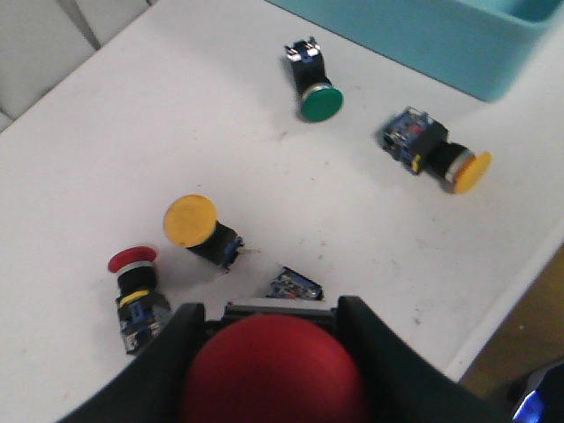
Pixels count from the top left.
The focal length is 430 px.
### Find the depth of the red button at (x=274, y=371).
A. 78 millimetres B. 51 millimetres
A.

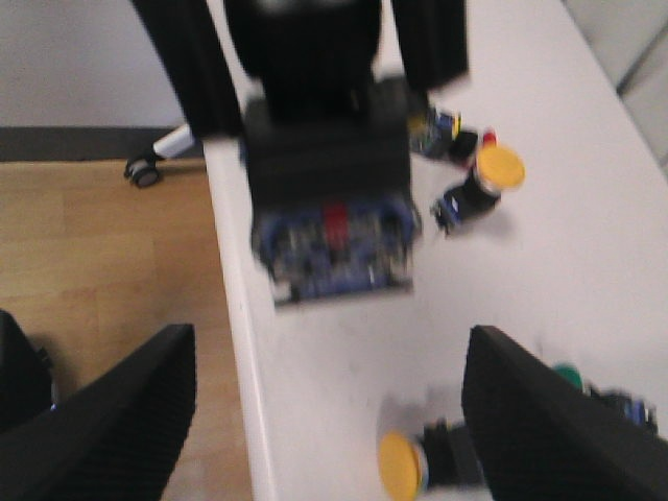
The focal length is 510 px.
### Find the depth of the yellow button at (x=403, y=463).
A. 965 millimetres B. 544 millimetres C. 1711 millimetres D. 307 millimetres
D.

